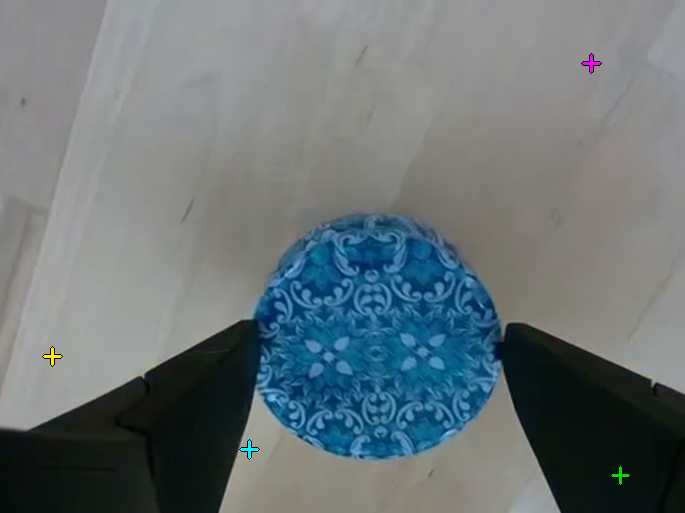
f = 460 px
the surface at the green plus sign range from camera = 6.9 centimetres
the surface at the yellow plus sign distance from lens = 14.9 centimetres
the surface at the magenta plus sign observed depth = 13.1 centimetres
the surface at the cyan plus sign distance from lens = 16.3 centimetres
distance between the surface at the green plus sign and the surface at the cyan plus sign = 12.6 centimetres
